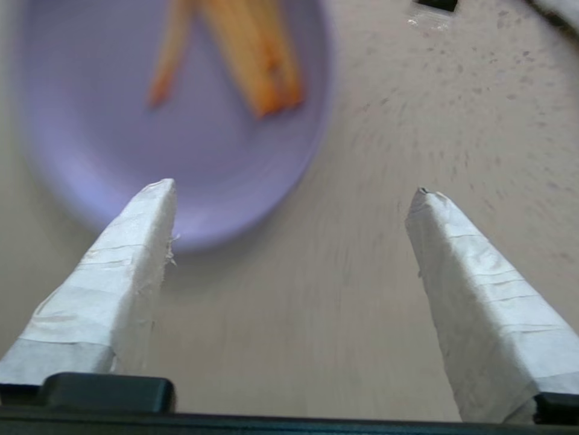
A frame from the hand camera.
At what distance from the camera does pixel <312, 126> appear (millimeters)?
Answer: Close to 238 millimeters.
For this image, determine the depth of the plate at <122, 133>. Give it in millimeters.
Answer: The camera is 269 millimeters from the plate at <122, 133>.
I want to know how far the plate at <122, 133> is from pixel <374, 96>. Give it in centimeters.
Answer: Around 17 centimeters, point to point.
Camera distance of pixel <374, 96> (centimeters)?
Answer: I'd say 23 centimeters.
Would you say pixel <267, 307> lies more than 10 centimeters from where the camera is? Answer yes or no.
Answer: Yes.
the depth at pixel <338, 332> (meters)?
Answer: The depth is 0.27 meters.
